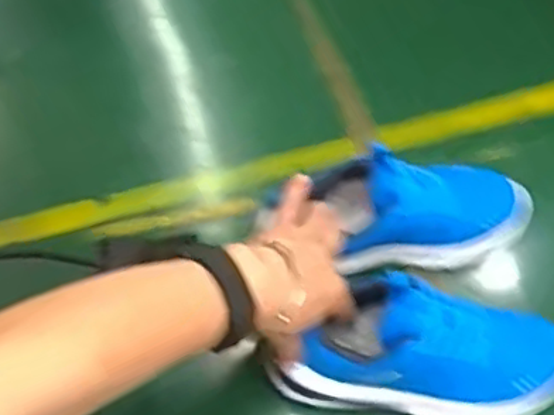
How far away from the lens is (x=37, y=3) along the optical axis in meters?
0.82

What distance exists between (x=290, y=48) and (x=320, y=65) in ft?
0.11

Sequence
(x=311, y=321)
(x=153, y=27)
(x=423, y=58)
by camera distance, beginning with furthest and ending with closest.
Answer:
1. (x=423, y=58)
2. (x=153, y=27)
3. (x=311, y=321)

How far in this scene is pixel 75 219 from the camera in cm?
68.8

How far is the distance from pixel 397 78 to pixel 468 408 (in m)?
0.64

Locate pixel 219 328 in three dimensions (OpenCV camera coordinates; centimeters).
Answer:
(-3.1, 6.5, 43.1)

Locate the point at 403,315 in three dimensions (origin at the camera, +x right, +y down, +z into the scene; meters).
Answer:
(0.085, 0.073, 0.545)

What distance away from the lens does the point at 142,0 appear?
32.29 inches

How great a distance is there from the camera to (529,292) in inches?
27.32

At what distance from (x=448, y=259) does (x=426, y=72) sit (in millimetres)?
523

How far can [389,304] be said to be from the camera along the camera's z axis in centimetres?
53.8

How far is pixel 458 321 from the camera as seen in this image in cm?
56.7

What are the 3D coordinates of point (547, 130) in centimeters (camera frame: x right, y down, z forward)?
(25.5, -7.2, 77.3)

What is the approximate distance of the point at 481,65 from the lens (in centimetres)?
113.5

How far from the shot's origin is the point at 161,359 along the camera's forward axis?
0.40m

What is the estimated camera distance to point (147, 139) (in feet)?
2.52

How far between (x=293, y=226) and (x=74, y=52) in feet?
1.22

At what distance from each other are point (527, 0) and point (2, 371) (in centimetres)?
93.1

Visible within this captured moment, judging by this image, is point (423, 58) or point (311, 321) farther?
point (423, 58)

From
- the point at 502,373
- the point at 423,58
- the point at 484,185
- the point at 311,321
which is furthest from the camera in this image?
the point at 423,58

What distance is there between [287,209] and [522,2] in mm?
660

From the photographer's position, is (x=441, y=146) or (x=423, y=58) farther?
(x=423, y=58)

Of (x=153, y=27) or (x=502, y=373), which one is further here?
(x=153, y=27)
